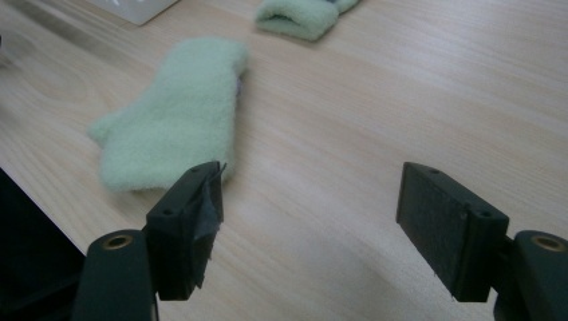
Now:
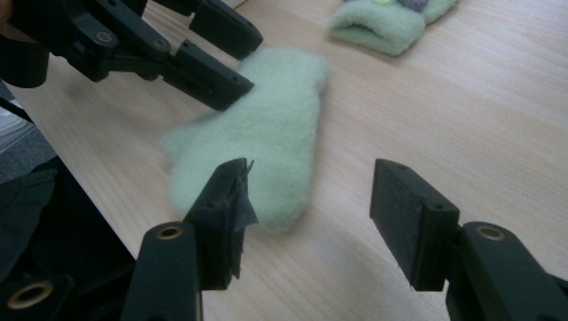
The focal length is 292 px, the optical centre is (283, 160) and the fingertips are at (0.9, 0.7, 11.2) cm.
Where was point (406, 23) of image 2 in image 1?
[319, 11]
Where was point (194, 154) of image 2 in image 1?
[122, 135]
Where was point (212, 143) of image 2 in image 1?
[138, 124]
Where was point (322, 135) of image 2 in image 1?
[247, 113]
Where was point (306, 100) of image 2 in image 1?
[223, 78]
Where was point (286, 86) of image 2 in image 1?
[206, 67]
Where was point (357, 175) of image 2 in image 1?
[279, 144]
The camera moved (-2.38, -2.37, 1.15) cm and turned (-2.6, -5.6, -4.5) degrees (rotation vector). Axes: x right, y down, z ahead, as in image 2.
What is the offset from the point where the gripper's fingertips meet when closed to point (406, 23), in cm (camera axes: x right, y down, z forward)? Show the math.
Same point in image 1: (319, 11)
Lens distortion: small
Corrected for the turn = (319, 11) rotated by (2.6, 5.6, 4.5) degrees = (362, -5)
Disparity in x = 362 − 406 = -44 px
Pixels from centre = 362 − 283 = 79 px
Depth = (focal length × move right − pixels from centre × move ahead) ÷ disparity = (292 × (-2.38) − 79 × 1.15) ÷ (-44) = (-694.96 − 90.85) ÷ (-44) = -785.81 ÷ (-44) = 17.9 cm
Right of the camera = (x − centre x) × depth ÷ focal length = (406 − 283) × 17.9 ÷ 292 = 7.5 cm
Down from the camera = (y − centre y) × depth ÷ focal length = (23 − 160) × 17.9 ÷ 292 = -8.4 cm
From the fingertips = (right, down, depth) − fingertips = (7.5, -8.4, 17.9) − (0.9, 0.7, 11.2) = (6.6, -9.1, 6.7) cm
Between the fingers? no
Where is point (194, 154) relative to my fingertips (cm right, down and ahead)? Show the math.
Same point in image 1: (122, 135)
Lens distortion: small
Corrected for the turn = (122, 135) rotated by (2.6, 5.6, 4.5) degrees = (159, 112)
Disparity in y = 112 − 154 = -42 px
Pixels from centre = 112 − 160 = -48 px
Depth = (focal length × move down − pixels from centre × move ahead) ÷ disparity = (292 × (-2.37) − (-48) × 1.15) ÷ (-42) = (-692.04 − (-55.2)) ÷ (-42) = -636.84 ÷ (-42) = 15.2 cm
Right of the camera = (x − centre x) × depth ÷ focal length = (194 − 283) × 15.2 ÷ 292 = -4.6 cm
Down from the camera = (y − centre y) × depth ÷ focal length = (154 − 160) × 15.2 ÷ 292 = -0.3 cm
From the fingertips = (right, down, depth) − fingertips = (-4.6, -0.3, 15.2) − (0.9, 0.7, 11.2) = (-5.5, -1.0, 4.0) cm
Between the fingers? no
